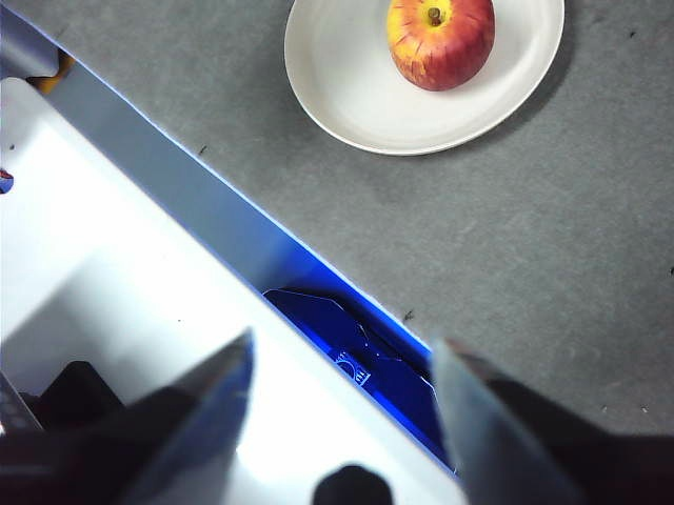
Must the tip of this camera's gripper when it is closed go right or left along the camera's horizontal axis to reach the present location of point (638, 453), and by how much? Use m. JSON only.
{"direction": "right", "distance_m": 0.035}

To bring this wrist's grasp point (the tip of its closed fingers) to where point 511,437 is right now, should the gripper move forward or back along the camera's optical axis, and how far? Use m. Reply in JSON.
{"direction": "back", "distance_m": 0.048}

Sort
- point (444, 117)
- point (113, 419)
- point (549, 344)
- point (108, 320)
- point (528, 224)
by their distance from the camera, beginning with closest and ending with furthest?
point (113, 419) → point (549, 344) → point (528, 224) → point (444, 117) → point (108, 320)

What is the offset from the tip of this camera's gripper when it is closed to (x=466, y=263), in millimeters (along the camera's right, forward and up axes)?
(81, 185, 17)

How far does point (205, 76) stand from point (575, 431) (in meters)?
0.409

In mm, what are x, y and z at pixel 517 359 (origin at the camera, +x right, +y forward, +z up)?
(107, 297, -68)

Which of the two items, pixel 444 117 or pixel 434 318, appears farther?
pixel 444 117

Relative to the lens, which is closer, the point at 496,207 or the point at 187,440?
the point at 187,440

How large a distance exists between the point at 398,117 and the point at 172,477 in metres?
0.314

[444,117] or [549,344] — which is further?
[444,117]

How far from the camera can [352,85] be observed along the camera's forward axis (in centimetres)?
37.1

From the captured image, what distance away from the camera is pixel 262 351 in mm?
342

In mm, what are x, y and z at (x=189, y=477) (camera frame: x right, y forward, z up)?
(-29, 87, -42)

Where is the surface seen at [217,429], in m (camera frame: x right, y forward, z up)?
(-0.027, 0.101, -0.038)

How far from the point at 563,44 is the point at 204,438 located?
354mm

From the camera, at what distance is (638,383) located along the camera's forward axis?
278mm

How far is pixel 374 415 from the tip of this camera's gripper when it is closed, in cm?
19.8

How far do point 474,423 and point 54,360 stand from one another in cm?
38.9

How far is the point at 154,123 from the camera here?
16.18 inches

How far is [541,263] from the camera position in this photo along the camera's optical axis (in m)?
0.307

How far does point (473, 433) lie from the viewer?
10.2cm

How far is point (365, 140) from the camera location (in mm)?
351

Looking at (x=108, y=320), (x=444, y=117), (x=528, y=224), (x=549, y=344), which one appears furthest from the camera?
(x=108, y=320)

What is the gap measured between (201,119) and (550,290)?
0.302 m

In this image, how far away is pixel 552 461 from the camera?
74 mm

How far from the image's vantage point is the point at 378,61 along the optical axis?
37.0 cm

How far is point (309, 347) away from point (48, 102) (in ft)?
1.161
